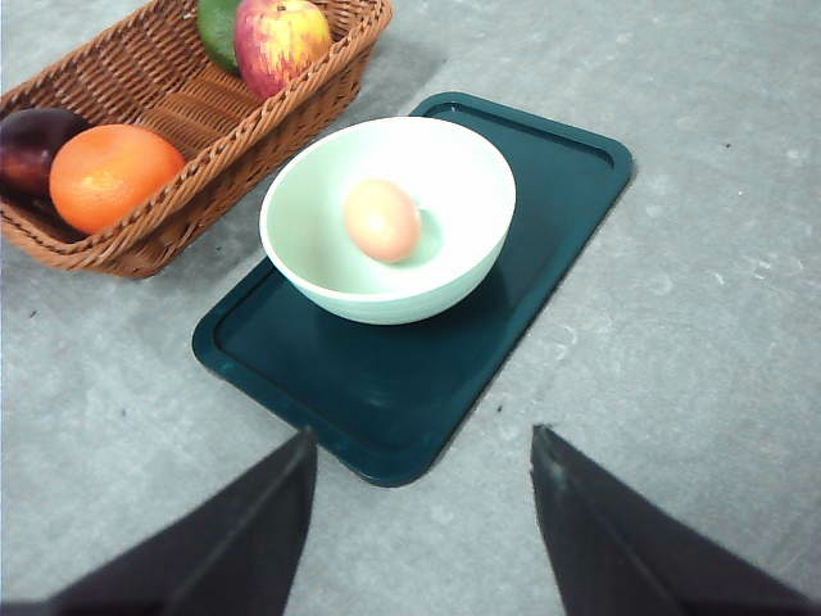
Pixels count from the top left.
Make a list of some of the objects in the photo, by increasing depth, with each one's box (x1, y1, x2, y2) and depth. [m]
- dark green tray: [194, 92, 632, 486], 0.300 m
- brown egg: [344, 178, 422, 263], 0.327 m
- orange fruit: [49, 124, 185, 234], 0.332 m
- light green bowl: [260, 117, 516, 325], 0.339 m
- dark purple fruit: [0, 108, 90, 198], 0.361 m
- red yellow apple: [233, 0, 332, 98], 0.388 m
- green avocado: [198, 0, 241, 74], 0.436 m
- brown wicker basket: [0, 0, 393, 277], 0.466 m

